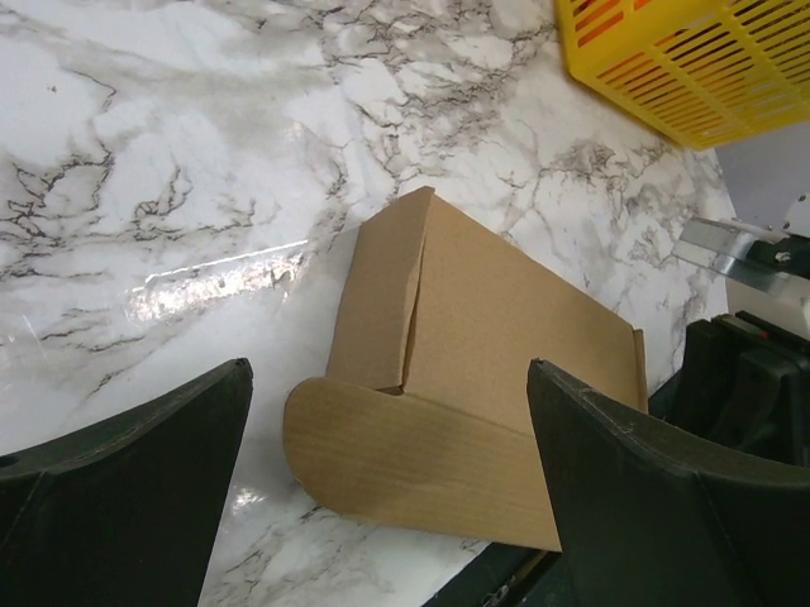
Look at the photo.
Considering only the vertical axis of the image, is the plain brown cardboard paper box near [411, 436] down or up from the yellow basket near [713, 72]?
Down.
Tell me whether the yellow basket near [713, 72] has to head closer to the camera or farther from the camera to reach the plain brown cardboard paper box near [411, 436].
Closer.
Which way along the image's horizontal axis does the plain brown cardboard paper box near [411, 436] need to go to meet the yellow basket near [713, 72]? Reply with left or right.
Right.
